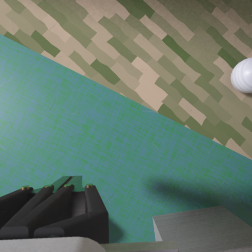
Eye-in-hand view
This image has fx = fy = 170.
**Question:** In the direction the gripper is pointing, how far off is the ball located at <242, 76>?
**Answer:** 3.6 centimeters

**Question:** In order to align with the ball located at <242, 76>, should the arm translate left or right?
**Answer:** Right

